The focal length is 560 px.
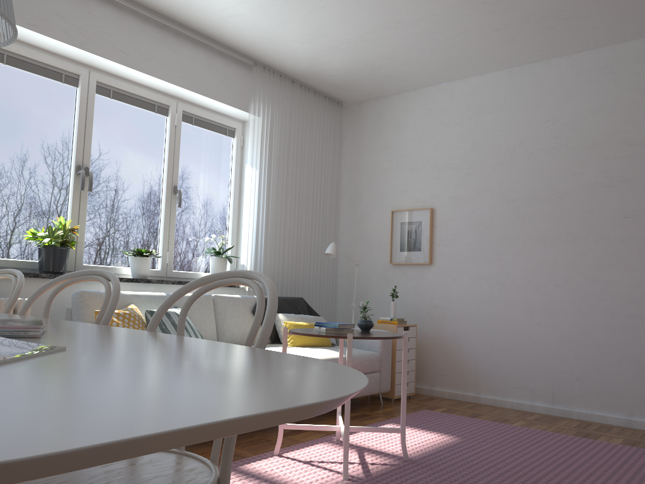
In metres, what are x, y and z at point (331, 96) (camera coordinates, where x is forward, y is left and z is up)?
(5.75, -0.09, 1.60)

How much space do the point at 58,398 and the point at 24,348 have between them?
0.35 m

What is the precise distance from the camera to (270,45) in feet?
15.1

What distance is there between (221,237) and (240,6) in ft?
6.00

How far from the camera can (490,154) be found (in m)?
4.92

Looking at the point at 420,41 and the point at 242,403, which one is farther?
the point at 420,41

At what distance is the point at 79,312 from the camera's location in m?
3.39

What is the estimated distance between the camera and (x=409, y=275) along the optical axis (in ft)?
17.5

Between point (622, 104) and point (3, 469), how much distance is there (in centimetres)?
485

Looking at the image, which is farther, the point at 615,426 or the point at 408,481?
the point at 615,426

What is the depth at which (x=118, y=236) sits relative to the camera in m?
4.22

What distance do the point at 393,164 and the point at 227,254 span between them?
1.87 meters

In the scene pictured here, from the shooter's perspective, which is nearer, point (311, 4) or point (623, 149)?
point (311, 4)

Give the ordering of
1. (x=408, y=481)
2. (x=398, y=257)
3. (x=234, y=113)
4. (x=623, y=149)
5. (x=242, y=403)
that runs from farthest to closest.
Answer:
(x=398, y=257) → (x=234, y=113) → (x=623, y=149) → (x=408, y=481) → (x=242, y=403)

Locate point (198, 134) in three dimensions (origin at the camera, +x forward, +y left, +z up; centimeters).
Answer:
(482, 107, 101)

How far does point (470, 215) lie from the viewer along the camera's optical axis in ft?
16.4

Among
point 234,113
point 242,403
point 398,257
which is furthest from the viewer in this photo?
point 398,257

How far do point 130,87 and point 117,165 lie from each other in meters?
0.61

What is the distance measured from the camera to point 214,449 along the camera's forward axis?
3.81ft

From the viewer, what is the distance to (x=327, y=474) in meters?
2.69

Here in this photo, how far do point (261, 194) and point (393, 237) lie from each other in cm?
138

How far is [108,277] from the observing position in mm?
1659

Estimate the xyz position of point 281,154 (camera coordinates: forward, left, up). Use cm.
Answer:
(515, 38, 90)
